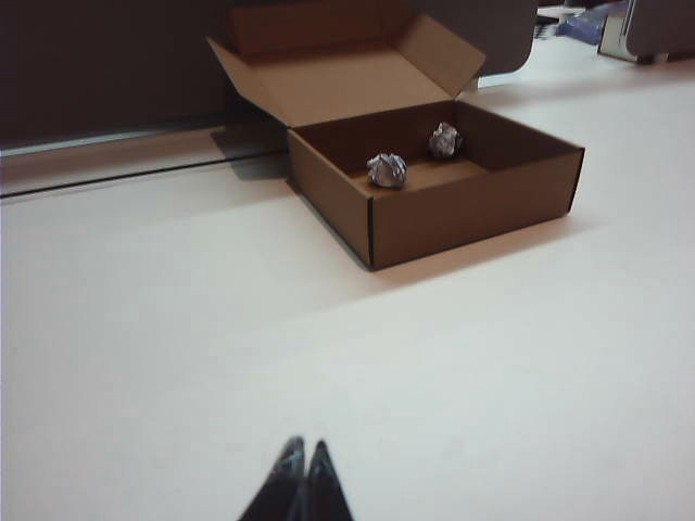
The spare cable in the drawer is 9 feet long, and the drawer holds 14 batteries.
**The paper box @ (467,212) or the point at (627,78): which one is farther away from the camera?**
the point at (627,78)

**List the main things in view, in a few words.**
Open cardboard box, two crumpled silvery balls, white table, dark gripper tips

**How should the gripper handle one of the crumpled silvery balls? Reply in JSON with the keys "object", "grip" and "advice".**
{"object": "crumpled silvery ball", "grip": "light pinch from above", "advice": "Close the jaws gently so the ball isn't crushed, and lift it straight up to clear the walls around it."}

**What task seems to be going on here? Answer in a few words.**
Moving crumpled balls into or out of a box

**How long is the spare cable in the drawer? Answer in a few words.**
9 feet

